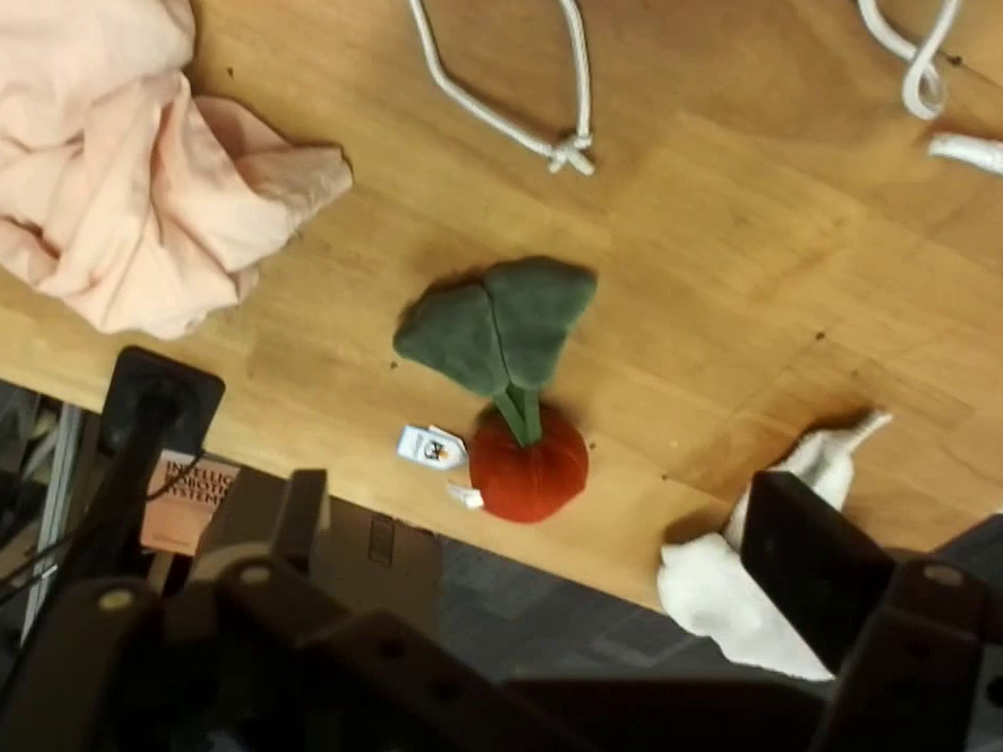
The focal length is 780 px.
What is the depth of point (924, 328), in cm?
47.8
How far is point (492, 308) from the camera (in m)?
0.472
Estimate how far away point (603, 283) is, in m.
0.476
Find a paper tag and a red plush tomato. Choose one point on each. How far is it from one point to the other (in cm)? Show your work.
Paper tag: pixel (428, 446), depth: about 58.1 cm
Red plush tomato: pixel (528, 481), depth: about 51.2 cm
Offset across the image: about 6.5 cm
Depth offset = 58.1 - 51.2 = 6.9 cm
Straight-line distance = sqrt(offset across the image^2 + depth offset^2) = sqrt(6.5^2 + 6.9^2) = 9.5 cm
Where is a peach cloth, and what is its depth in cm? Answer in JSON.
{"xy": [125, 188], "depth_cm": 39.2}
